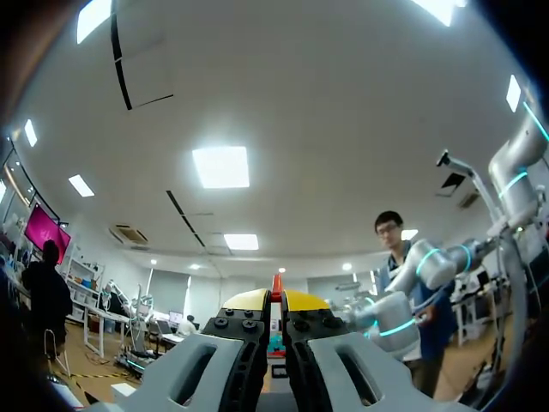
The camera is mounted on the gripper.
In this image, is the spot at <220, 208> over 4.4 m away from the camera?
No
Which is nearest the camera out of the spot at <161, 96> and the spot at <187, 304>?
The spot at <161, 96> is closer to the camera.
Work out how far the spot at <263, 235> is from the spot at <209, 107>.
Straight line: 2.3 m.
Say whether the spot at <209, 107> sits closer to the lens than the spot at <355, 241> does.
Yes
